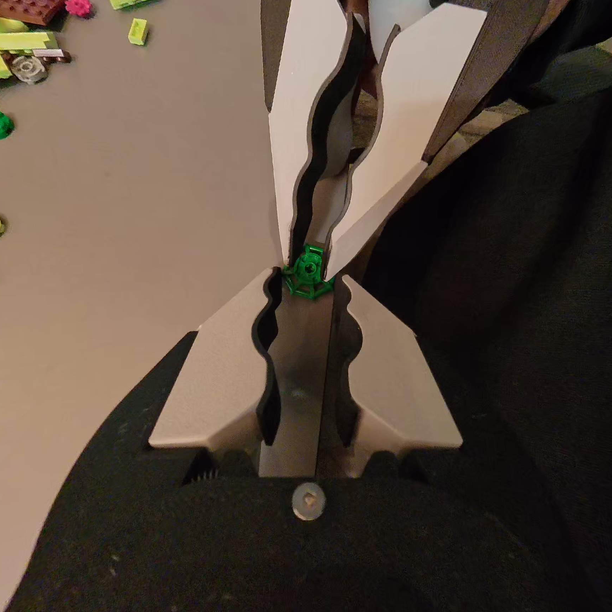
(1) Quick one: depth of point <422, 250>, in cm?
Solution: About 14.7cm
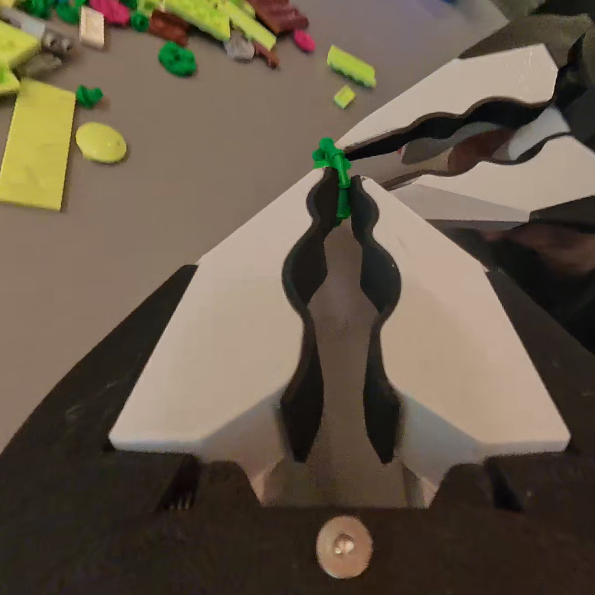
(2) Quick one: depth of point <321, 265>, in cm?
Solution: About 10.2cm
